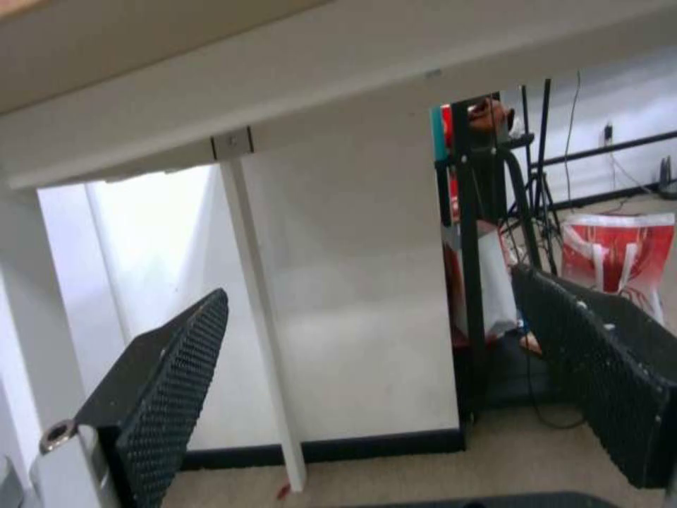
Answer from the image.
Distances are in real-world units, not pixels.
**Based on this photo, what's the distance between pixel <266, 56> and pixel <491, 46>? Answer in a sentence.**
The distance is about 5.7 inches.

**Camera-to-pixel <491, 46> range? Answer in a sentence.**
I'd estimate 8.3 inches.

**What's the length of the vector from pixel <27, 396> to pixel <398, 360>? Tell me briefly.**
28.6 inches

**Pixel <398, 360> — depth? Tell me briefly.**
Roughly 34.7 inches.

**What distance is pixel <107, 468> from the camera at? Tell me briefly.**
Roughly 2.5 inches from the viewpoint.

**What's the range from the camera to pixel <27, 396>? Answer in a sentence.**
The depth is 12.0 inches.

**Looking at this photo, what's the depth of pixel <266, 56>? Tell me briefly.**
Roughly 9.0 inches from the viewpoint.

